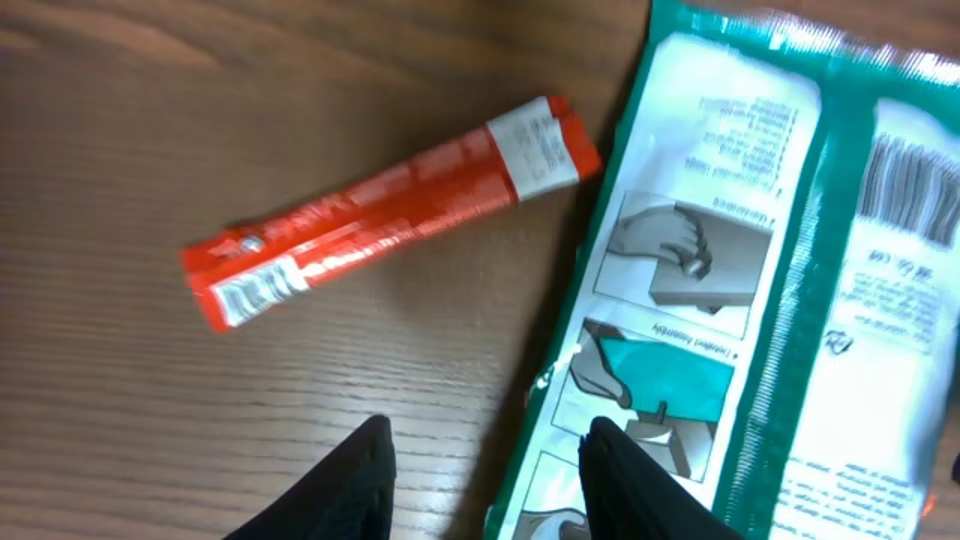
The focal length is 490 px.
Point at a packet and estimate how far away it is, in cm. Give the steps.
Pixel: (525, 156)
Opposite edges: (194, 293), (584, 129)
Size in the image = √((584 - 194)² + (293 - 129)²) = 423 px
True size ≈ 15.7 cm
Distance = focal length × true size / size in the image = 490 × 15.7 / 423 = 18.2 cm
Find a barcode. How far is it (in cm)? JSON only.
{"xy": [911, 182], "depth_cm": 16.4}
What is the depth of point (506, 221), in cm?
19.1
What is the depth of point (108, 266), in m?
0.18
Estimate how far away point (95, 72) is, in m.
0.18
